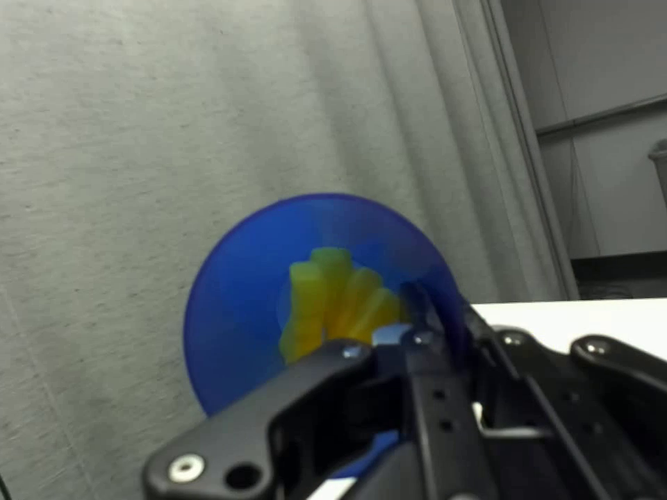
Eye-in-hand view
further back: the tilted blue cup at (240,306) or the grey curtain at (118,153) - The grey curtain.
